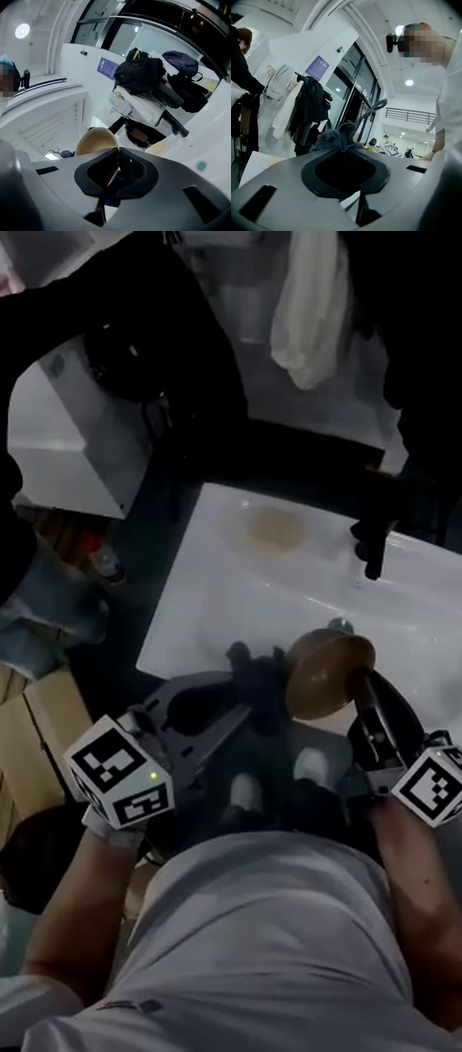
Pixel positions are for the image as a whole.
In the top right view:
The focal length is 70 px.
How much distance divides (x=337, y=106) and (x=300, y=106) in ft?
4.416

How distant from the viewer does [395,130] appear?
14.109ft

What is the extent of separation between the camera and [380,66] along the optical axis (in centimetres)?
307.0

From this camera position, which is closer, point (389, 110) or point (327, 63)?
point (327, 63)

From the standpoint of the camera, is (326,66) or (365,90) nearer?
(326,66)

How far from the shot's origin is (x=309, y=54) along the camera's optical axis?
84.0 centimetres

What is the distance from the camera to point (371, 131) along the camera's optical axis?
12.790 feet

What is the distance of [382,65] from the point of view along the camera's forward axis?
2.999 metres

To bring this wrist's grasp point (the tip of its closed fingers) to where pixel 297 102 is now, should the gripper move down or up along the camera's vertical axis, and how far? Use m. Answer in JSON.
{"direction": "up", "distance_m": 0.189}

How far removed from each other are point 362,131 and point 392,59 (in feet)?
13.130

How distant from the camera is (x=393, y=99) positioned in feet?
14.788

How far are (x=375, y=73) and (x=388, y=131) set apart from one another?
14.479 feet

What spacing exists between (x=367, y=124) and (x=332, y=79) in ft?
9.394

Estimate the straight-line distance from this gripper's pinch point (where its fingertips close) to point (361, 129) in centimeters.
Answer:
321.9

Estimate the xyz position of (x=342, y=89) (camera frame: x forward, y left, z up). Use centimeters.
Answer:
(209.8, 13.2, 83.5)

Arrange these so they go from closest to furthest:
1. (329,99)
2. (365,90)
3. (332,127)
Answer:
(329,99), (332,127), (365,90)

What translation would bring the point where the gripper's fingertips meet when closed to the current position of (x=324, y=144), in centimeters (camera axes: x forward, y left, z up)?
(-1.4, 3.5, 0.7)

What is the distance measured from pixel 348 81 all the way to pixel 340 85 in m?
0.325

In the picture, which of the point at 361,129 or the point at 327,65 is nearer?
the point at 327,65

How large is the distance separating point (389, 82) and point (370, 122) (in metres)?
2.920

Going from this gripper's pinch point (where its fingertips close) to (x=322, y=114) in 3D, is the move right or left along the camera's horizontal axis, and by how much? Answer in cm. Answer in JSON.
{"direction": "left", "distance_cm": 29.1}

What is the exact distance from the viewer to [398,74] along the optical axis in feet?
10.318

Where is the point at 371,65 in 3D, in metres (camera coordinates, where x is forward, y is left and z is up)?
(3.059, -1.371, 2.652)

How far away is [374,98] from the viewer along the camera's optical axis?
3986 mm

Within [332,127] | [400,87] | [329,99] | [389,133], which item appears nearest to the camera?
[329,99]

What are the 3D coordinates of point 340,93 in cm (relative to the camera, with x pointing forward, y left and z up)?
(204.5, 19.9, 69.6)

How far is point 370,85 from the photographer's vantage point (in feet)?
11.461
